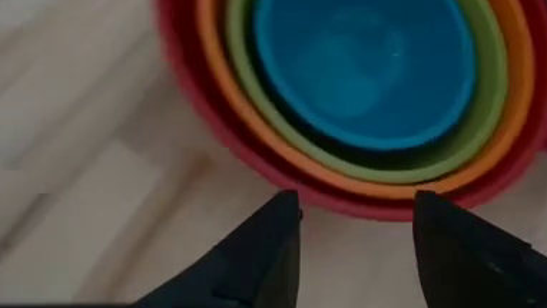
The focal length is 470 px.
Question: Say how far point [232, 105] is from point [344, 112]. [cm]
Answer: 9.0 centimeters

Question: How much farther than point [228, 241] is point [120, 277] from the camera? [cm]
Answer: 22.9 centimeters

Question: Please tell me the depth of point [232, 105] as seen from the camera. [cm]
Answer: 25.4 centimeters

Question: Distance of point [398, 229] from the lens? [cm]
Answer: 35.9 centimeters

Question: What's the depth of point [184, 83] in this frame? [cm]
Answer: 23.8 centimeters

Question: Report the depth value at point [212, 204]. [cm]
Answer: 33.3 centimeters

